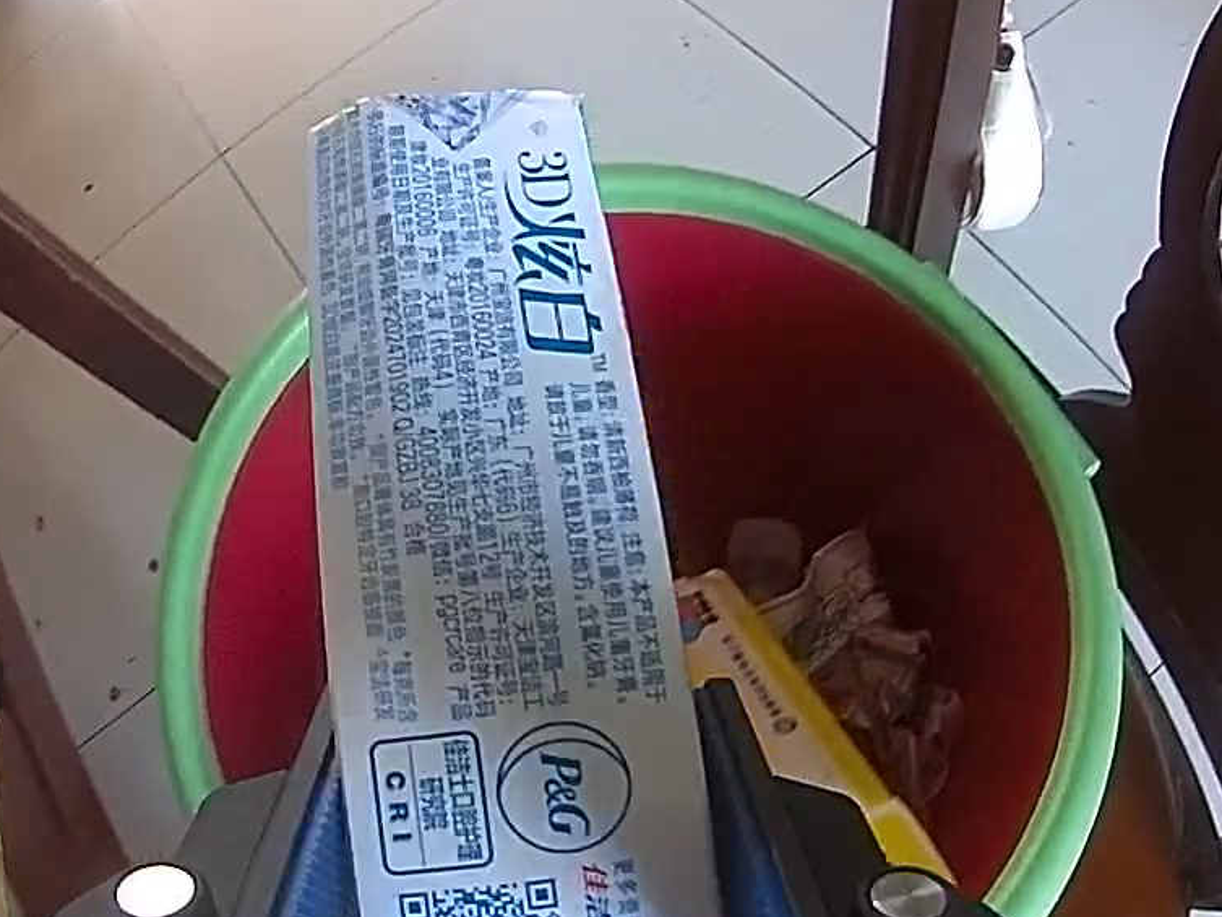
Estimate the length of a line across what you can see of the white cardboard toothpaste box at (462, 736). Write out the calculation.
Actual size ~ 3.6 cm
Edges: (336, 754), (694, 703)
Size in pixels = sqrt((694 - 336)**2 + (754 - 703)**2) = 362 px
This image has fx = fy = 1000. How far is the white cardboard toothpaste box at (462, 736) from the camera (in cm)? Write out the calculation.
Distance from the camera = focal length * actual size / size in pixels = 1000 * 3.6 / 362 = 9.9 cm
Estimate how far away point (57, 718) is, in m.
0.334
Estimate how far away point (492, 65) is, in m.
1.205
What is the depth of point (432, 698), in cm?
9.8
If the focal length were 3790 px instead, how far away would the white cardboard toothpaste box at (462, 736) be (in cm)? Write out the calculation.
Distance from the camera = focal length * actual size / size in pixels = 3790 * 3.6 / 362 = 37.7 cm
